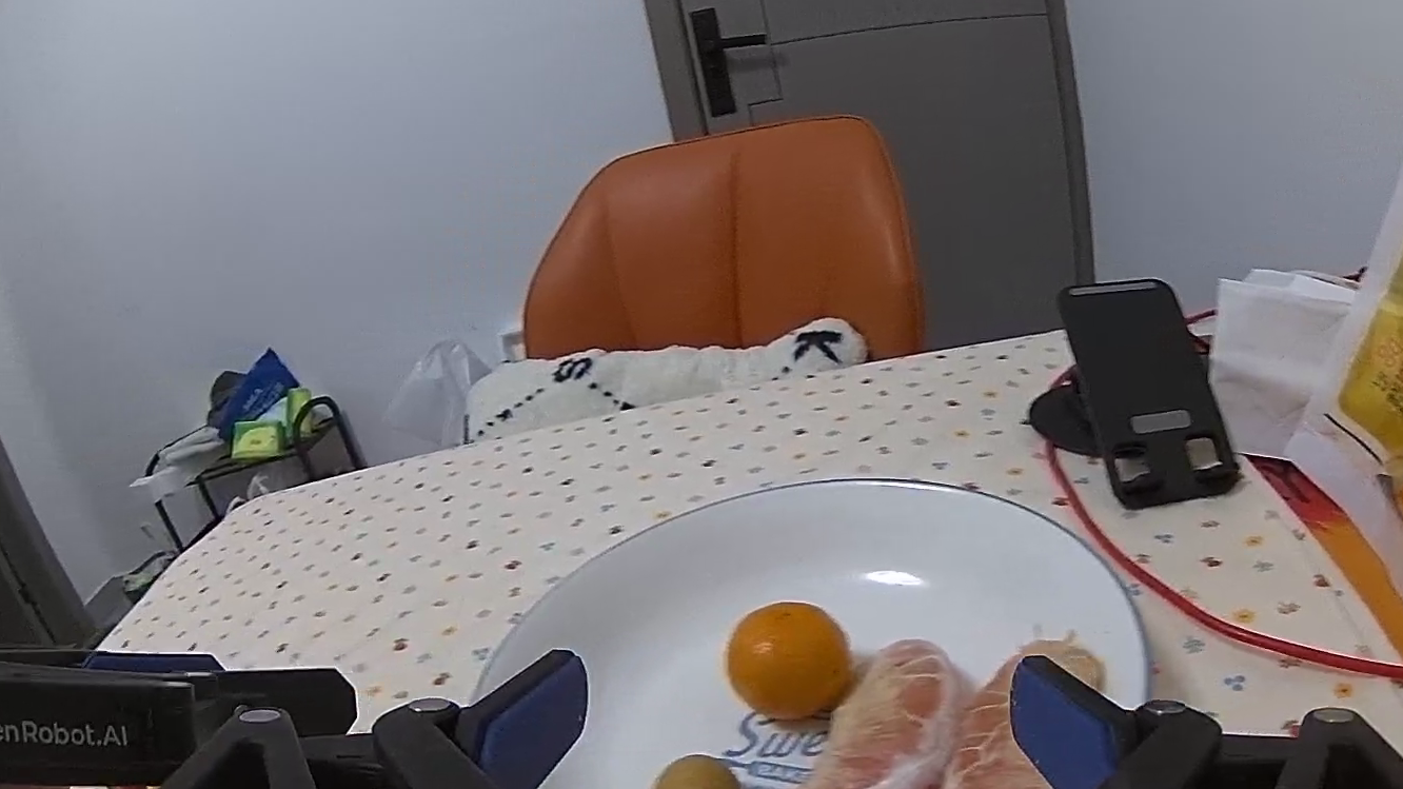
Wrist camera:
Report the point-to-point distance between the white bowl at pixel (968, 571) and the large orange at pixel (786, 652). Report lengths in cm. Round it. Just the number.
Answer: 8
Determine whether the large orange is narrower than 5 centimeters.
Answer: Yes
Is it the peeled pink citrus segment at pixel (874, 781) or the large orange that's closer to the camera?
Answer: peeled pink citrus segment
